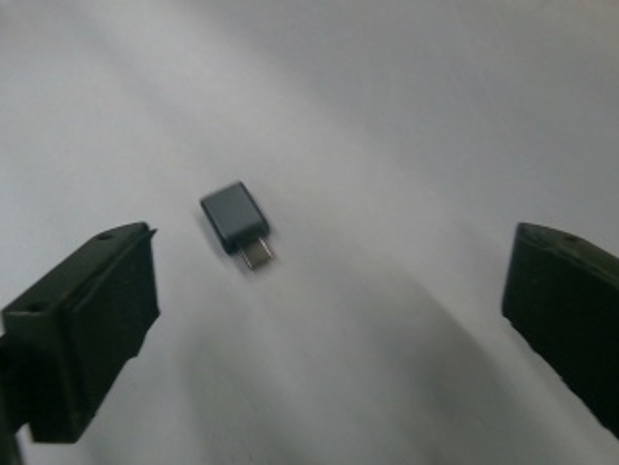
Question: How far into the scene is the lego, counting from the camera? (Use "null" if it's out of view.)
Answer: null

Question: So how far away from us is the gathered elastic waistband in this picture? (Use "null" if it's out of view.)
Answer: null

